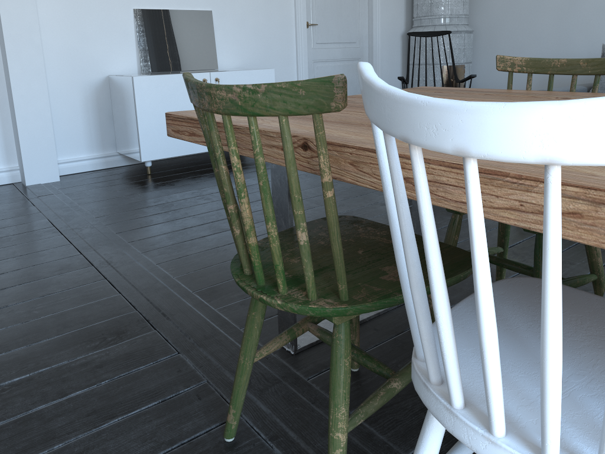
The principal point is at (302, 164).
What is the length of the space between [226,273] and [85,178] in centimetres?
221

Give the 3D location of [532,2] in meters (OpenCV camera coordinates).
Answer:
(2.36, -1.67, 5.33)

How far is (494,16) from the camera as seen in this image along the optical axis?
5691 millimetres

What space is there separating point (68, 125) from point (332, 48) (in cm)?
276

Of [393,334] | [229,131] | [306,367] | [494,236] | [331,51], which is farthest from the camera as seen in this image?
[331,51]

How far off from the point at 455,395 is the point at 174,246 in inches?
77.4

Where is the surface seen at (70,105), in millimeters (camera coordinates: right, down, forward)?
(-1764, -451, 3948)

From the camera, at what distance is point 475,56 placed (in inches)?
234

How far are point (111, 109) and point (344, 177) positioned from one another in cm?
371

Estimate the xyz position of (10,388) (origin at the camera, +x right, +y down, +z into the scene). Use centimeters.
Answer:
(-79, 60, 140)

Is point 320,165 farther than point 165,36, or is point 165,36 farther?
point 165,36

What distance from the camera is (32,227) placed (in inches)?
109

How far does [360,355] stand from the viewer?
3.58 feet

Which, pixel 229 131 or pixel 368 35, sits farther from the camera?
pixel 368 35

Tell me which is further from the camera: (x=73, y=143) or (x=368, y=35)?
(x=368, y=35)

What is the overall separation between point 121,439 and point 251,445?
1.00ft

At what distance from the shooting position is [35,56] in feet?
11.8

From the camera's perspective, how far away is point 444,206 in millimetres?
667

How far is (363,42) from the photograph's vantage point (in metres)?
5.75

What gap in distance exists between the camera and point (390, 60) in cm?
596

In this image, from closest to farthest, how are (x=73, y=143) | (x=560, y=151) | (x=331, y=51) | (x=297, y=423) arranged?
(x=560, y=151)
(x=297, y=423)
(x=73, y=143)
(x=331, y=51)

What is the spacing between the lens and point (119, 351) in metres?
1.56

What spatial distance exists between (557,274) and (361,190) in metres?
2.81
